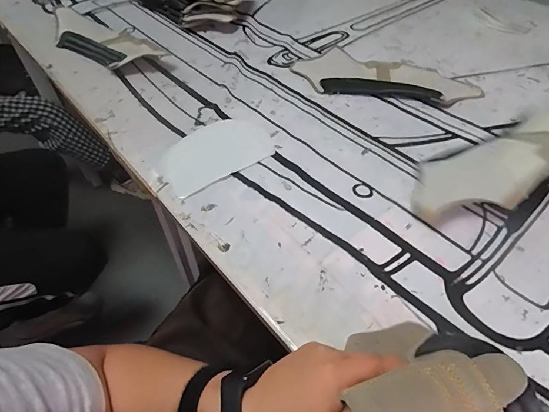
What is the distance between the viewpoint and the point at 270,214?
0.48m

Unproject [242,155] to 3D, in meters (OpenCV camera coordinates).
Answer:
(-0.051, -0.080, 0.555)

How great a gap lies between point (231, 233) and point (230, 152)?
153 millimetres

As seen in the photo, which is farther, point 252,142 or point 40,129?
point 40,129

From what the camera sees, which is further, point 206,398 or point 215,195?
point 215,195

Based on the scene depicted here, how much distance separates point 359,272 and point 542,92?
567 mm

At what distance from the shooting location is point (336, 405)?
0.24 meters

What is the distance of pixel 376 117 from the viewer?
2.084 ft

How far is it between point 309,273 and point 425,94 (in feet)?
1.46

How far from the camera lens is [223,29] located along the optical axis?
34.08 inches

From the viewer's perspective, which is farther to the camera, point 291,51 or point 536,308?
point 291,51

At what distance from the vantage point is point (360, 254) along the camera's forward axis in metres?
0.44

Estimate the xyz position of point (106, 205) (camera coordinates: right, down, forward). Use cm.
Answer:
(-73.7, -0.4, 153.6)

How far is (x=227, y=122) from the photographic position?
606 millimetres

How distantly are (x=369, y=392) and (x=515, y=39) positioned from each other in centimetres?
92.6

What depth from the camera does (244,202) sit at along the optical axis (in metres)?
0.50

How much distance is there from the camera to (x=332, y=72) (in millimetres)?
704

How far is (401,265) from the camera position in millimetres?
429

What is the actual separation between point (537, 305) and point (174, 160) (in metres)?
0.51

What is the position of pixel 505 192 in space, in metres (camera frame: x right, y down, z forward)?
(0.292, -0.017, 0.442)

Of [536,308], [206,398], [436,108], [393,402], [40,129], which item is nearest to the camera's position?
[393,402]

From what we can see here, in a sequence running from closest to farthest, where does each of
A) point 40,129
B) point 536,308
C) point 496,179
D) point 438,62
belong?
point 536,308 → point 496,179 → point 438,62 → point 40,129

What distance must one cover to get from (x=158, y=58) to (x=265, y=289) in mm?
589
